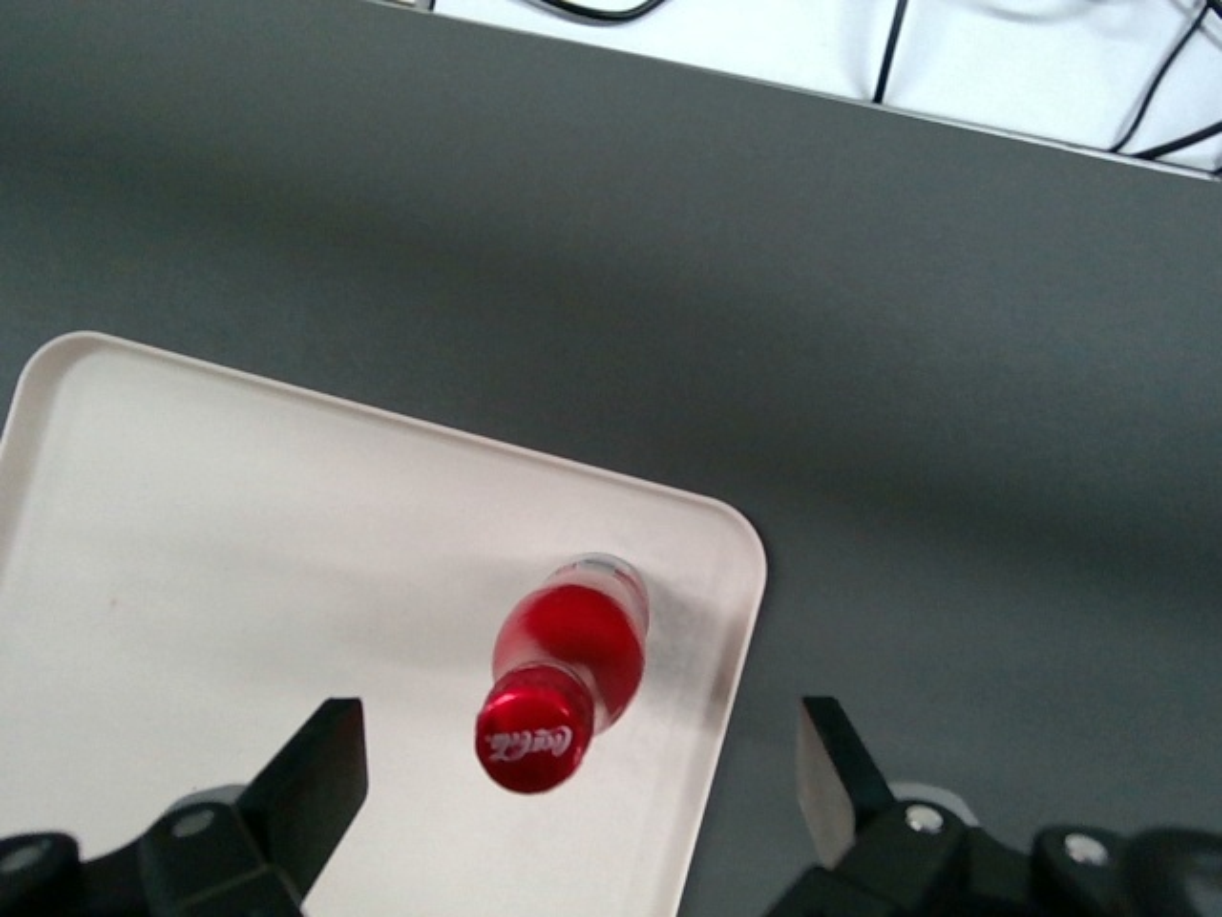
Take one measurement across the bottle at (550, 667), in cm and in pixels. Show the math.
True span ≈ 4.7 cm
Opposite edges: (497, 641), (627, 705)
Span in pixels = √((627 − 497)² + (705 − 641)²) = 145 px
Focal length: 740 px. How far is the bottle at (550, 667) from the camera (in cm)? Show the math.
Distance = focal length × true span / span in pixels = 740 × 4.7 / 145 = 24.0 cm
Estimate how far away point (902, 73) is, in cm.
36.8
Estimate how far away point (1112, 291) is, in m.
0.357
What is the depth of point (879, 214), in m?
0.360
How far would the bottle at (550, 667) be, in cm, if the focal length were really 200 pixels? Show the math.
Distance = focal length × true span / span in pixels = 200 × 4.7 / 145 = 6.5 cm
